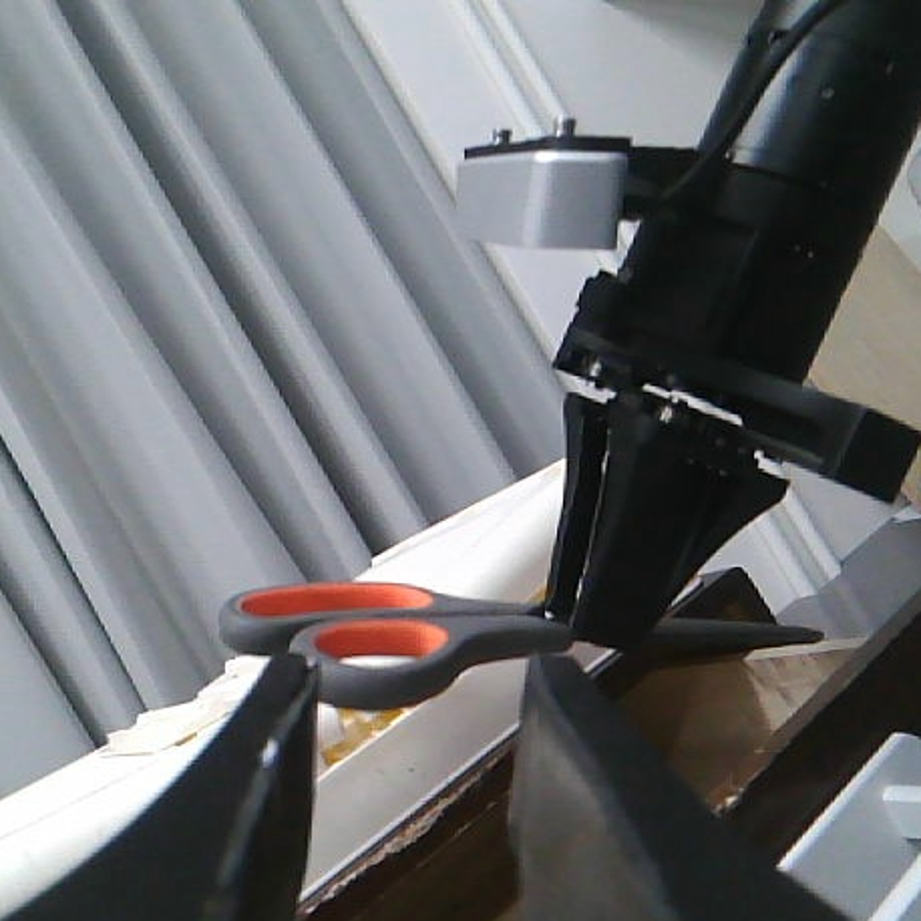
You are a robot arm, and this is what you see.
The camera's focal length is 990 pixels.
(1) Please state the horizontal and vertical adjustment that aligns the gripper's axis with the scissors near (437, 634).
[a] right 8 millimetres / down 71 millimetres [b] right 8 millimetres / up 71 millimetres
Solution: a
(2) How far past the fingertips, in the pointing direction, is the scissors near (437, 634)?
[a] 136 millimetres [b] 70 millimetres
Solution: a
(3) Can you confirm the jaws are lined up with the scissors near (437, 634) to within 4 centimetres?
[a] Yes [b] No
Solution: b
